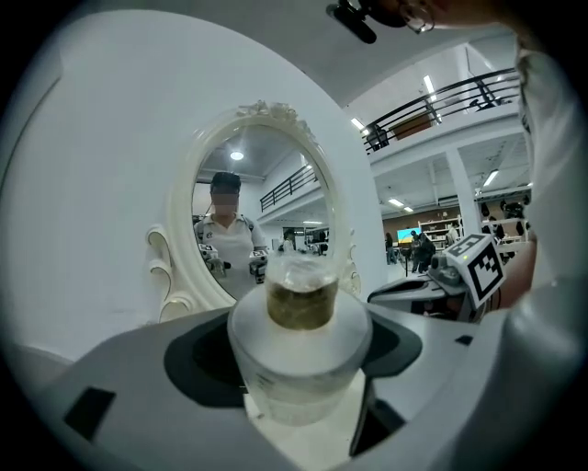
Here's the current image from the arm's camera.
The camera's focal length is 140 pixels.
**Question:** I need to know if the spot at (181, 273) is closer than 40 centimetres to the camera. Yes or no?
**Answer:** yes

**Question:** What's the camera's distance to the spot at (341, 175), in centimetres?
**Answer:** 56.7 centimetres.

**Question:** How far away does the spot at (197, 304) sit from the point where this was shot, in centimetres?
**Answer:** Looks like 21.1 centimetres.

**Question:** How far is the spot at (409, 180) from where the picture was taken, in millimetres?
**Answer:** About 2572 millimetres.

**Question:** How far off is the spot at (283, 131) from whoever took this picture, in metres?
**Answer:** 0.404 metres from the camera.

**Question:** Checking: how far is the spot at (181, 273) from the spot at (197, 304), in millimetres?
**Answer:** Close to 64 millimetres.

